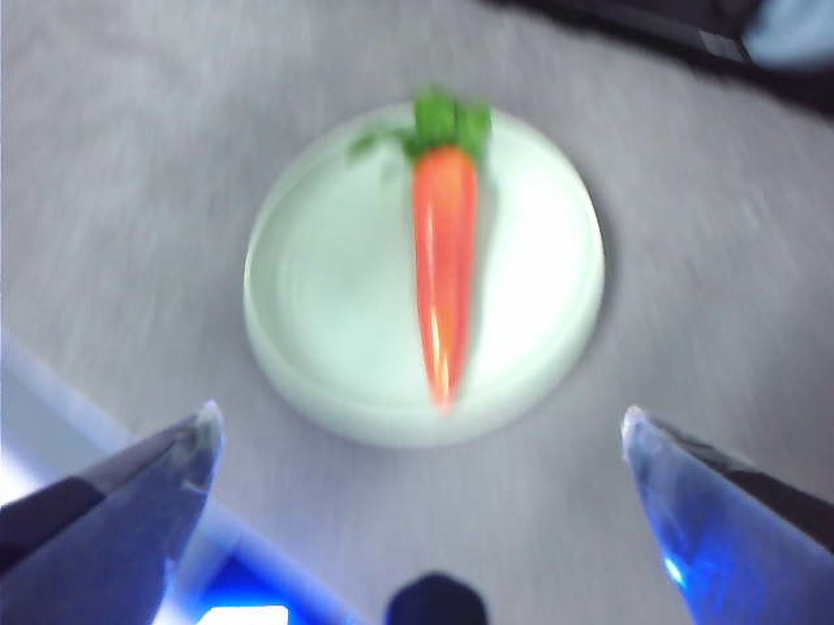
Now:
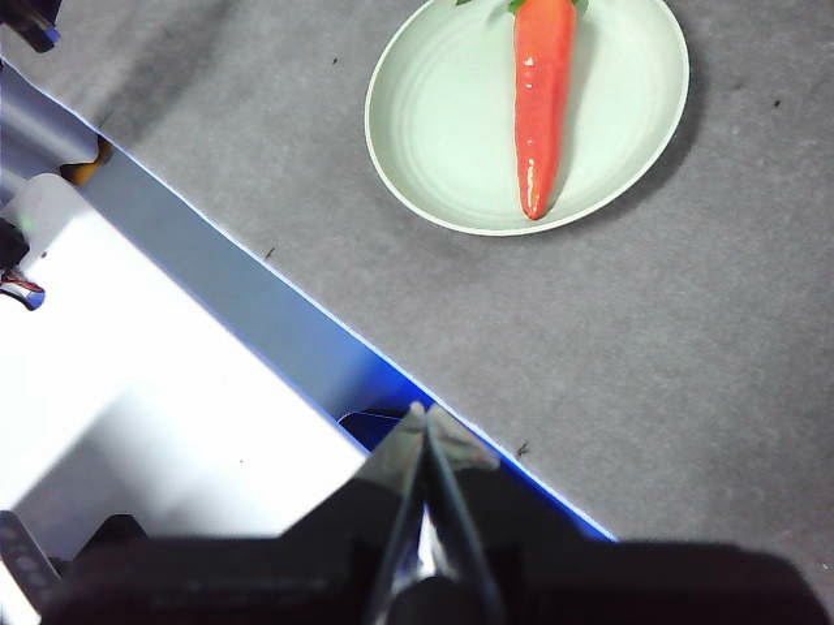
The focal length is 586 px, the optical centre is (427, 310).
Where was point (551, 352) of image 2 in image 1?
[474, 571]
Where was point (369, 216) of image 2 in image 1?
[252, 397]
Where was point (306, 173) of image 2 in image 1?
[176, 343]
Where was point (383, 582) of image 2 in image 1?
on the gripper
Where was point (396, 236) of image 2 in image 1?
[286, 422]
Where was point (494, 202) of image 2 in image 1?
[398, 382]
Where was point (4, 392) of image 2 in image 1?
out of view
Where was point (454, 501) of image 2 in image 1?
on the gripper
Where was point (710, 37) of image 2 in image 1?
[615, 193]
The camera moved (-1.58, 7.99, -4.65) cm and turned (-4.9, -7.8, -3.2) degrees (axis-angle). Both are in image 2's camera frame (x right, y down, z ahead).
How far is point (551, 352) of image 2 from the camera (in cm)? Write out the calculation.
In image 1: (474, 571)
Lens distortion: small
Without the rotation = (474, 571) rotated by (4.9, 7.8, 3.2) degrees = (539, 521)
Disparity in y = 521 - 352 = 169 px
Pixels from centre = 521 - 310 = 211 px
Depth = (focal length × move down - pixels from centre × move ahead) / disparity = (586 × 7.99 - 211 × (-4.65)) / 169 = (4682.14 - (-981.15)) / 169 = 5663.29 / 169 = 33.5 cm
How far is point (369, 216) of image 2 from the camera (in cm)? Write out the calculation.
In image 1: (252, 397)
Lens distortion: small
Without the rotation = (252, 397) rotated by (4.9, 7.8, 3.2) degrees = (334, 337)
Disparity in y = 337 - 216 = 121 px
Pixels from centre = 337 - 310 = 27 px
Depth = (focal length × move down - pixels from centre × move ahead) / disparity = (586 × 7.99 - 27 × (-4.65)) / 121 = (4682.14 - (-125.55)) / 121 = 4807.69 / 121 = 39.7 cm
